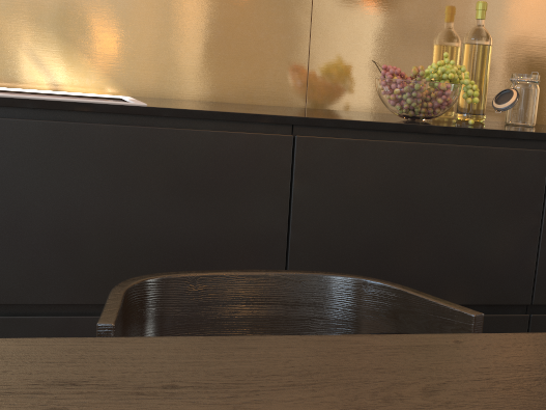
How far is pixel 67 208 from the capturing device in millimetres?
1929

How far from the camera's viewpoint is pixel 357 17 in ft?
8.96

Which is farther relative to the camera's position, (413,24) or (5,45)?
(413,24)

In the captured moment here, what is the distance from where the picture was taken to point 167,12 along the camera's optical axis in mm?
2611

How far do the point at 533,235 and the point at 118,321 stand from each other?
1331 millimetres

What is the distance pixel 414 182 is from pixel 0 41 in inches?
46.6

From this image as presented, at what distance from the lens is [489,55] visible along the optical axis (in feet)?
8.79

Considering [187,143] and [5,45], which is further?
[5,45]

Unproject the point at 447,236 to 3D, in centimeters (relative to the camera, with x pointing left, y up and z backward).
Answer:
(-41, -7, -213)

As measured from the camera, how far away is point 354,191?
2.06 m

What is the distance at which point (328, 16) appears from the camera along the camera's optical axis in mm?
2712

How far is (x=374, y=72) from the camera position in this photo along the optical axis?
109 inches

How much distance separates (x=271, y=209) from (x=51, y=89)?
34.0 inches

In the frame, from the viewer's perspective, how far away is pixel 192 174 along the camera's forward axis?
1.98 m

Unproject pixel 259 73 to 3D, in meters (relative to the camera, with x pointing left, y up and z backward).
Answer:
(0.04, 0.37, -2.69)

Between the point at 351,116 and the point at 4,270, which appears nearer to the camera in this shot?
the point at 4,270

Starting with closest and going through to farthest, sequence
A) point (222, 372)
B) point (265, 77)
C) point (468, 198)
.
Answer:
point (222, 372) < point (468, 198) < point (265, 77)

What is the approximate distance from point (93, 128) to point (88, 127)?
1 cm

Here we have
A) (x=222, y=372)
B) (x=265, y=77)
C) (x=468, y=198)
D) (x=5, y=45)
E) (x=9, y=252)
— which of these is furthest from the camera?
(x=265, y=77)

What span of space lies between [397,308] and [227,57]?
4.74ft

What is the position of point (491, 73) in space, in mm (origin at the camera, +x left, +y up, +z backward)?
(-678, 407, -2847)

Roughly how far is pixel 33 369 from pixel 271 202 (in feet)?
3.88

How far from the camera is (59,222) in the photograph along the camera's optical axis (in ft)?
6.33
